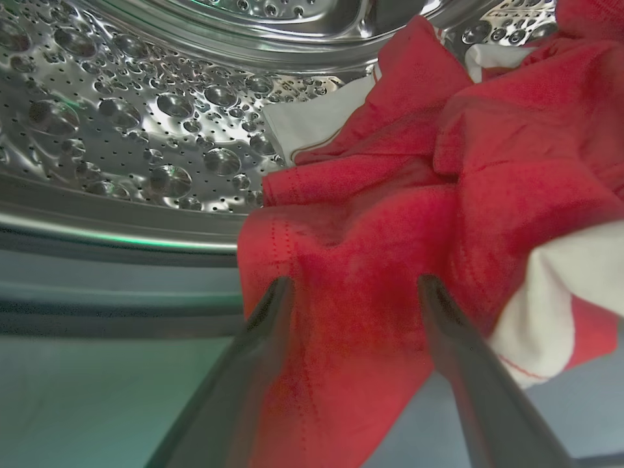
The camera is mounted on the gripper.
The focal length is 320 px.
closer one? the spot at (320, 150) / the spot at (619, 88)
I'd say the spot at (619, 88).
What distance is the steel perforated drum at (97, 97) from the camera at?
Looks like 24 centimetres.
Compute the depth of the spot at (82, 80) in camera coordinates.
Estimated at 24 centimetres.
